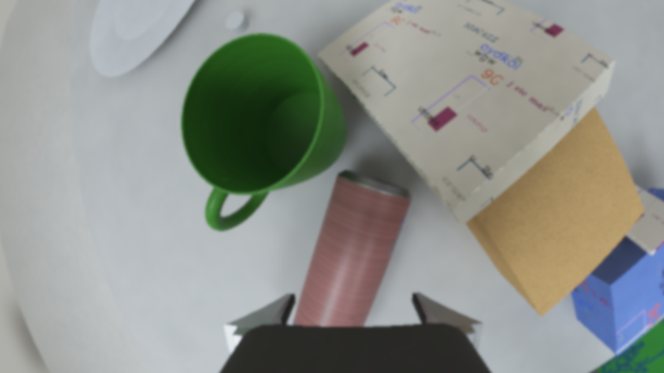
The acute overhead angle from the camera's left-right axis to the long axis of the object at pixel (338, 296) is 72 degrees.
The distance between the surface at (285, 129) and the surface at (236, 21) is 4.6 in.
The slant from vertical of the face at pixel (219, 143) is 2 degrees.
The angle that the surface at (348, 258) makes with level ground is 0 degrees.
